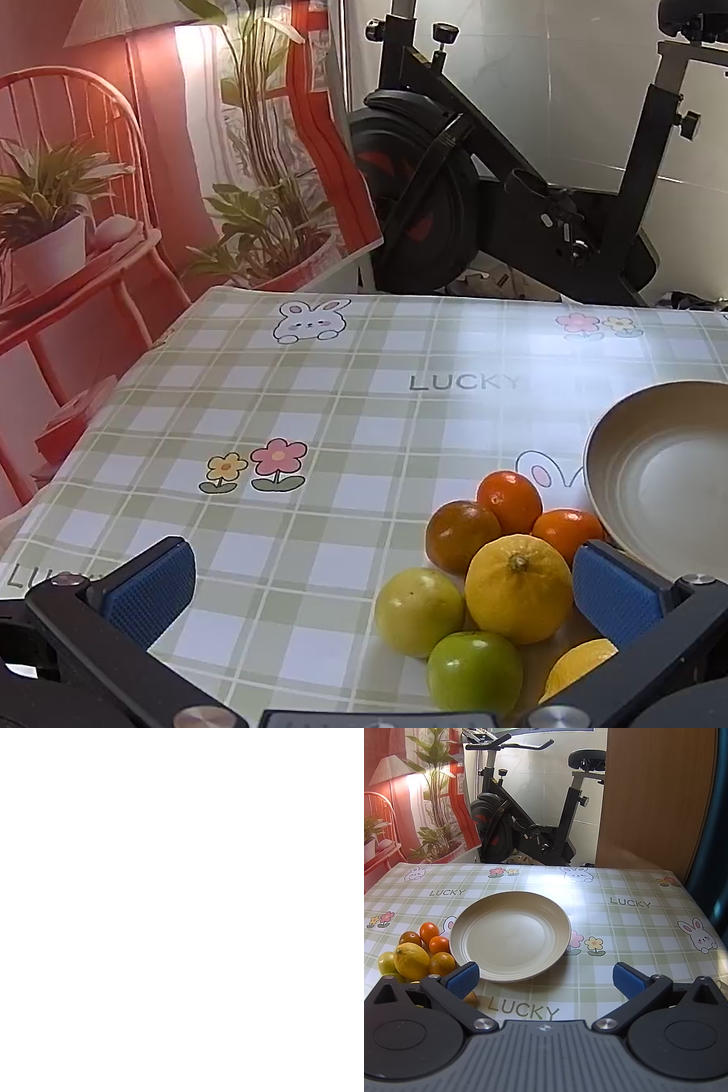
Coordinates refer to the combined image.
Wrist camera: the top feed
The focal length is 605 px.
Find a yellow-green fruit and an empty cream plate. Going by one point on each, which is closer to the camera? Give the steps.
Yellow-green fruit: pixel (419, 611), depth ~ 27.5 cm
Empty cream plate: pixel (715, 487), depth ~ 35.0 cm
Compare the depths: 27.5 < 35.0
Answer: yellow-green fruit
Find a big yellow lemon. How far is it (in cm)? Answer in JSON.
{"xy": [517, 587], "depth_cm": 25.8}
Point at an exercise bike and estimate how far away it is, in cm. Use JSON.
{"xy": [515, 179], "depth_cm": 93.1}
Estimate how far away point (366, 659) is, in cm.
29.7
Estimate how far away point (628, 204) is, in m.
1.01
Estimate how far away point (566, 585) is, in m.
0.27
